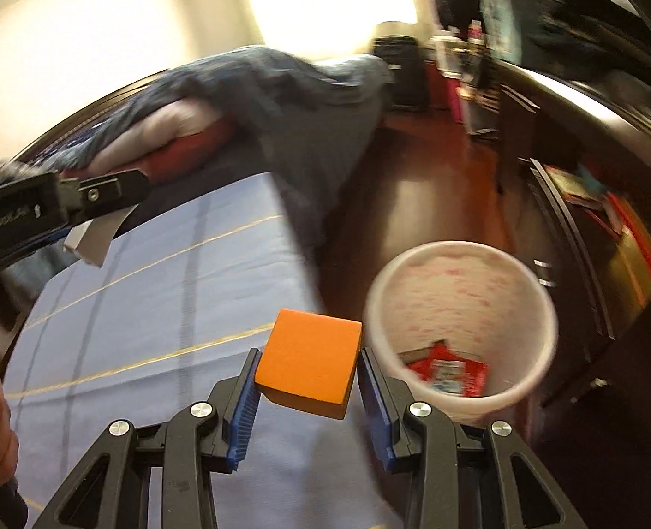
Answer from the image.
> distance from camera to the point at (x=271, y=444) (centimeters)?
It's 14.2 cm away.
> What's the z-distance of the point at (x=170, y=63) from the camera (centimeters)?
The depth is 213.6 cm.
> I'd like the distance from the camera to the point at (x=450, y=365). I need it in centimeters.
Maybe 40.5 cm.
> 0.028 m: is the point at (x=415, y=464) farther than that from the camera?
yes
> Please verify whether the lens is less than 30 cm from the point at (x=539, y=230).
no
